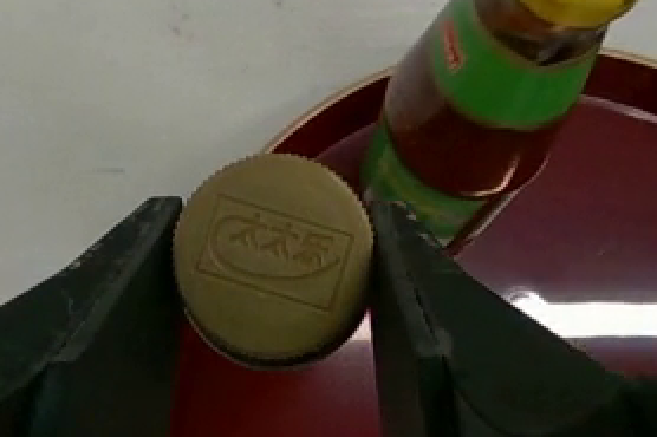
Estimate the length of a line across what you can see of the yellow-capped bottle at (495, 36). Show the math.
Physical size ≈ 3.8 cm
Edge pixels: (447, 7), (583, 89)
Size in pixels = √((583 - 447)² + (89 - 7)²) = 159 px
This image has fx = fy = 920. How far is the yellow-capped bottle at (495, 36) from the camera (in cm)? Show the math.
Distance from the camera = focal length × physical size / size in pixels = 920 × 3.8 / 159 = 22.0 cm
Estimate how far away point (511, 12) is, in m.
0.20
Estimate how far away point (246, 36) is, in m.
0.39
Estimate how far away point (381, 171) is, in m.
0.30
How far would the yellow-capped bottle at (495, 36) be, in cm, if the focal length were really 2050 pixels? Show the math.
Distance from the camera = focal length × physical size / size in pixels = 2050 × 3.8 / 159 = 49.0 cm
